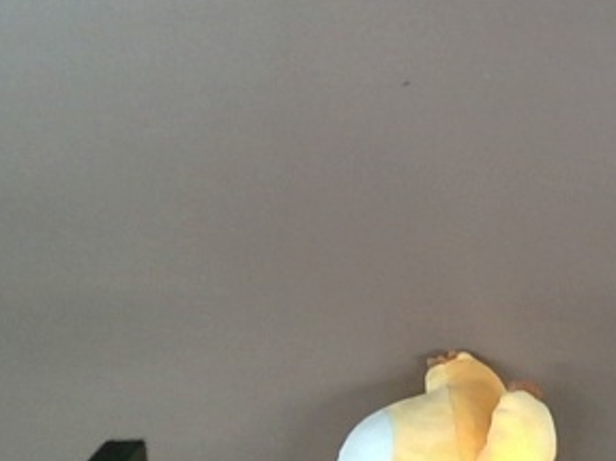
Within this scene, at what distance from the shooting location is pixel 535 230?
521 millimetres

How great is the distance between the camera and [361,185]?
537mm

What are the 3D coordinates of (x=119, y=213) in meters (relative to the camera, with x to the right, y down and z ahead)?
(-0.117, -0.012, 0.572)

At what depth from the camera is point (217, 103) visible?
21.39 inches

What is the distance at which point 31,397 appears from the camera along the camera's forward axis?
0.613 metres

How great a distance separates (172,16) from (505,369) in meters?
0.305

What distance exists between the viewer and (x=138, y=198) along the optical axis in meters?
0.567

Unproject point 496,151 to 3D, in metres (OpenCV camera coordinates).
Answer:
(0.116, -0.049, 0.516)

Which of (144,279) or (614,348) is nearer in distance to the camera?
(614,348)

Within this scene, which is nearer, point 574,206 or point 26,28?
point 574,206

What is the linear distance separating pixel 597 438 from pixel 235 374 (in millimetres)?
238

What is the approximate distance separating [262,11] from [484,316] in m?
0.235

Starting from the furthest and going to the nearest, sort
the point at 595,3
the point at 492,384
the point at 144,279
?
the point at 144,279
the point at 492,384
the point at 595,3

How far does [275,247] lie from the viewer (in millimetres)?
556

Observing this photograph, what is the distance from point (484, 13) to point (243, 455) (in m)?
0.325

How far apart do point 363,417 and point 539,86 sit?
0.784ft

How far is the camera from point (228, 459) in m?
0.592

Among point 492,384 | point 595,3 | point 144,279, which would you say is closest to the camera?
point 595,3

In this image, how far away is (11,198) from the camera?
58.5cm

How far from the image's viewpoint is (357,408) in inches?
22.29

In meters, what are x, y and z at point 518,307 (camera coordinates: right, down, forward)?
(0.132, 0.050, 0.533)

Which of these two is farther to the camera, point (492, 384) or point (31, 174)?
point (31, 174)

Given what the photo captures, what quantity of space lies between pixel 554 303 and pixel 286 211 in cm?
18.0
